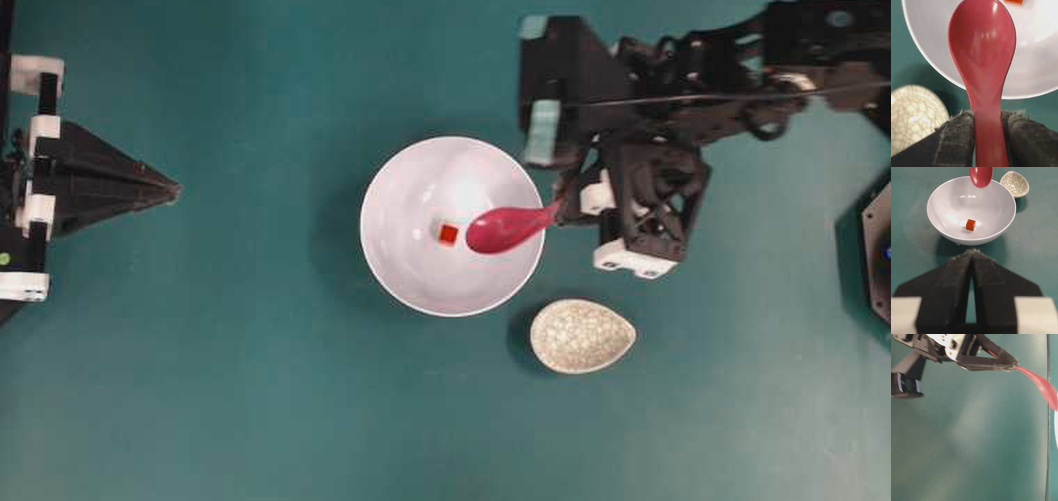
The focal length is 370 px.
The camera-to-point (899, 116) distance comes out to 321 mm.
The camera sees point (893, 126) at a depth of 320 mm.
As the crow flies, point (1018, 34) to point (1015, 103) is 61 mm.
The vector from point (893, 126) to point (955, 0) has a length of 121 mm.
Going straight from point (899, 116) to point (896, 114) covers 3 mm.
